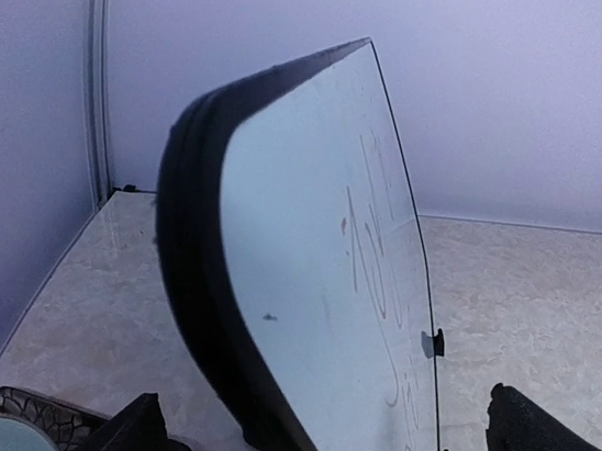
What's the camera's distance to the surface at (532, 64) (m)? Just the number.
0.55
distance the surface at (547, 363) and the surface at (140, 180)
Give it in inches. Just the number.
27
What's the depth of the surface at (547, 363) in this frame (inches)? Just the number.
15
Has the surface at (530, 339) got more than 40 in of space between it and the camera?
No.
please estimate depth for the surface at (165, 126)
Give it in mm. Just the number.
600
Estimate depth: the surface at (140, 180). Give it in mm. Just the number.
646
